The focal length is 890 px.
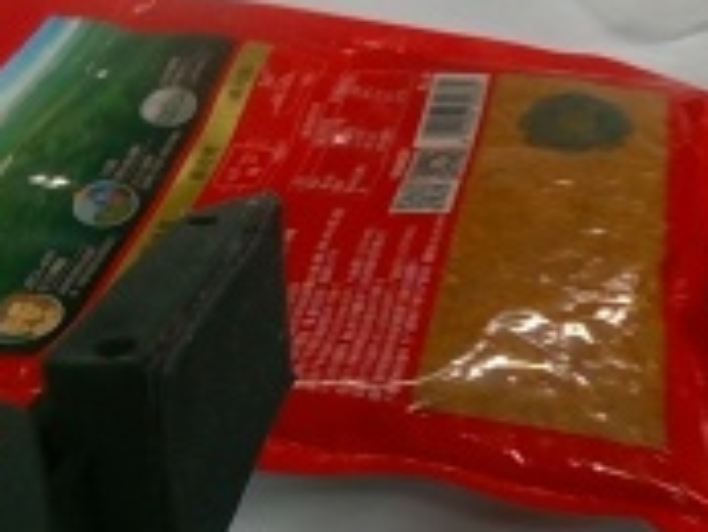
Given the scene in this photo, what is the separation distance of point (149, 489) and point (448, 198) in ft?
0.468

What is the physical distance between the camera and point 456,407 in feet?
0.546

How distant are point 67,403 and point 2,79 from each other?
0.200 m

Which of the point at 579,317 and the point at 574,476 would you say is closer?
the point at 574,476

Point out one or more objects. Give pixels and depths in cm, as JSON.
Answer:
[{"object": "pouch", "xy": [358, 255], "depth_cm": 19.5}]

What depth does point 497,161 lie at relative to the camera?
21.4cm

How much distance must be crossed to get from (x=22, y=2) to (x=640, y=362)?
209 mm

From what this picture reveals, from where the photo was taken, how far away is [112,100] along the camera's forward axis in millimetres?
245

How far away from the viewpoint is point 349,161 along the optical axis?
0.739 feet

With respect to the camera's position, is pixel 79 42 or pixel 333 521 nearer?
pixel 333 521

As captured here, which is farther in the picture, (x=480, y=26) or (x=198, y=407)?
(x=480, y=26)

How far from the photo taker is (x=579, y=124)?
221 millimetres

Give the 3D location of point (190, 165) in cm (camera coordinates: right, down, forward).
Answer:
(-4.0, -2.5, 22.9)

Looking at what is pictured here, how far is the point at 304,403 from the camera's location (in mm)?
171

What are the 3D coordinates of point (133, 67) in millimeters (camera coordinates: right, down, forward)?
(-60, -55, 254)

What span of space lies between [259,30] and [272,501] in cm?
14.5

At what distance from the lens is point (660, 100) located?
9.02 inches

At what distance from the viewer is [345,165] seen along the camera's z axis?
0.224 metres
